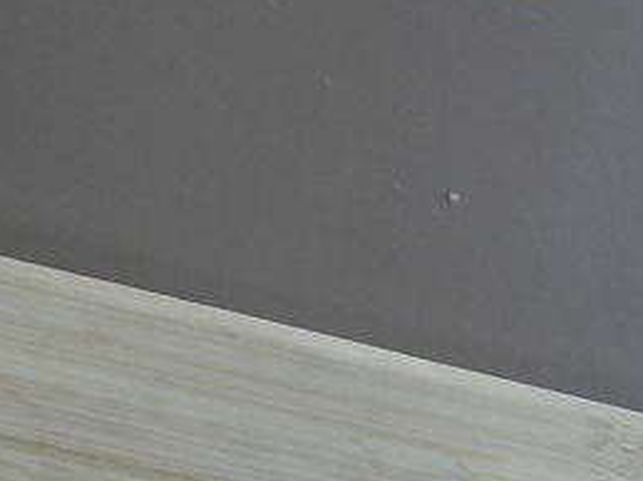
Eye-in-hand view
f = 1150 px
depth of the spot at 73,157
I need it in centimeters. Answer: Maybe 27.6 centimeters.
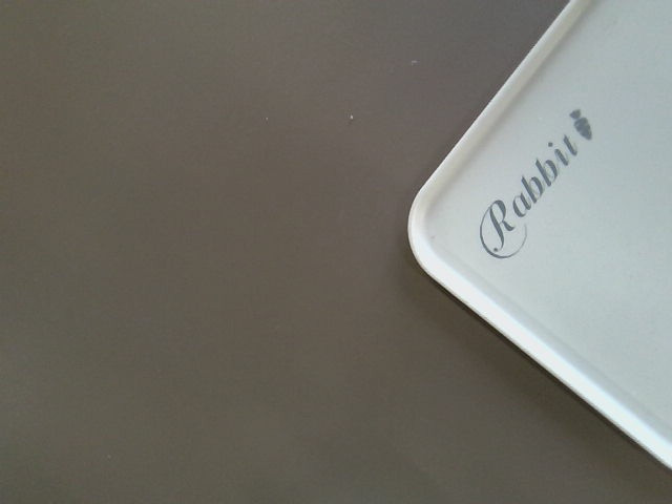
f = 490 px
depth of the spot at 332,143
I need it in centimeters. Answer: Maybe 28.9 centimeters.
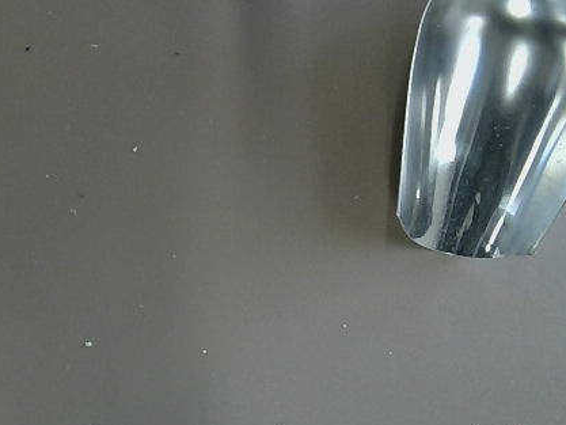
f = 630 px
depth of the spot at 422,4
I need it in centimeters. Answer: Maybe 30.3 centimeters.
